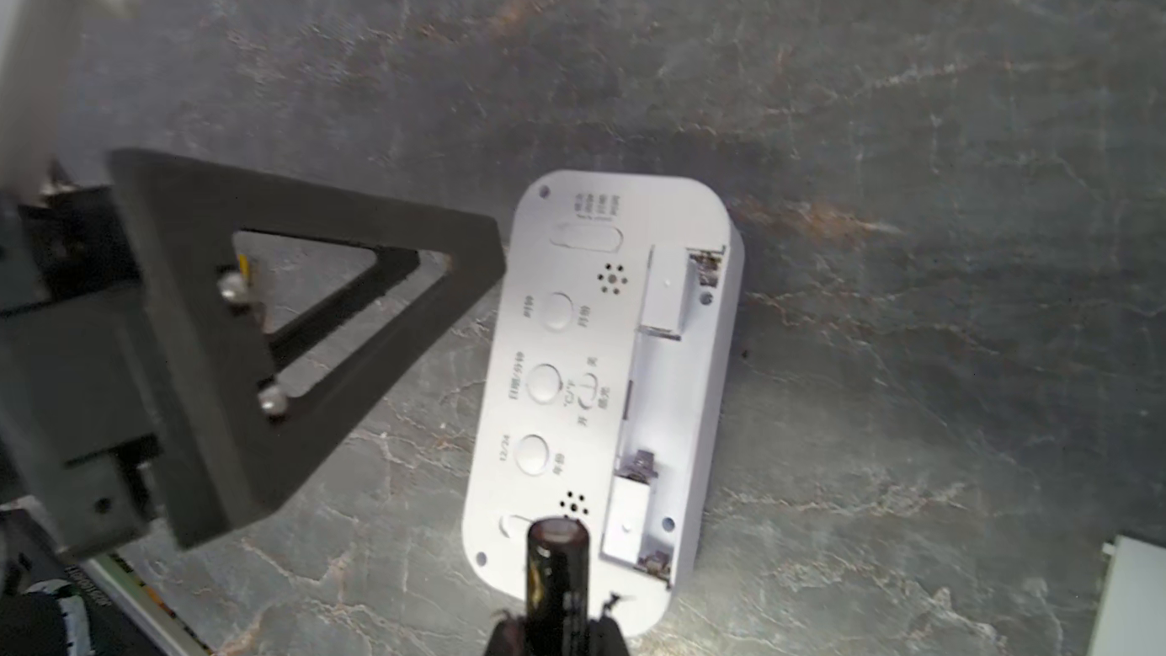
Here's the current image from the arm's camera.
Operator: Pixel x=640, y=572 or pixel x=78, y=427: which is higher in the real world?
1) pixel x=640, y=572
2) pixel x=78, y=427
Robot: 2)
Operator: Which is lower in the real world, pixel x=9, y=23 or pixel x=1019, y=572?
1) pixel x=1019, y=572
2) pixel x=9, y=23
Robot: 1)
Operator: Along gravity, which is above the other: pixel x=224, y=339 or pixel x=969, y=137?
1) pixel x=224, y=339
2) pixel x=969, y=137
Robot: 1)
